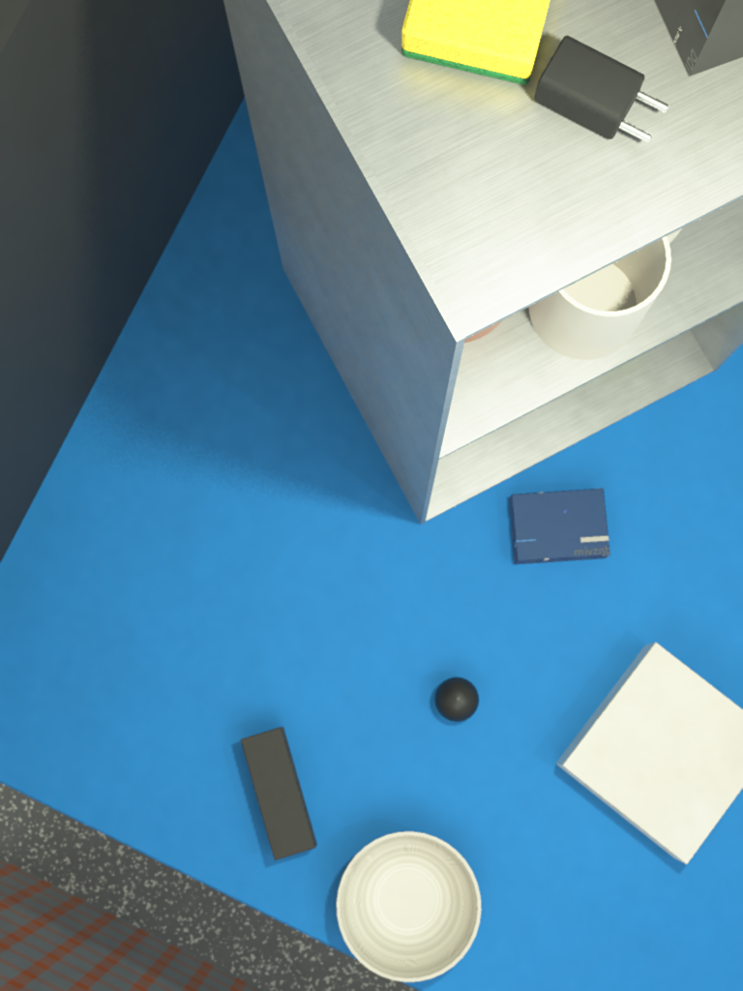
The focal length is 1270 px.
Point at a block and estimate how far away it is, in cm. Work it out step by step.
Position in the image: (279, 793)
Opposite edges: (261, 733), (296, 853)
Size in pixels = sqrt((296 - 261)**2 + (853 - 733)**2) = 125 px
True size ~ 11.5 cm
Distance from the camera = focal length * true size / size in pixels = 1270 * 11.5 / 125 = 116.8 cm
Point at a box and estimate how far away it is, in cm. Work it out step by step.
Position in the image: (559, 525)
Opposite edges: (511, 529), (607, 523)
Size in pixels = sqrt((607 - 511)**2 + (529 - 523)**2) = 96 px
True size ~ 9.4 cm
Distance from the camera = focal length * true size / size in pixels = 1270 * 9.4 / 96 = 124.4 cm
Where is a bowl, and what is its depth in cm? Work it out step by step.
Position in the image: (408, 907)
Opposite edges: (356, 854), (460, 958)
Size in pixels = sqrt((460 - 356)**2 + (958 - 854)**2) = 147 px
True size ~ 13.2 cm
Distance from the camera = focal length * true size / size in pixels = 1270 * 13.2 / 147 = 114.0 cm
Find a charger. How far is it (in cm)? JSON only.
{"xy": [593, 89], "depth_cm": 65.2}
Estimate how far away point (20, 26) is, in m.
0.846
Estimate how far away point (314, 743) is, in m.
1.239
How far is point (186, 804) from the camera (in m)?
1.230
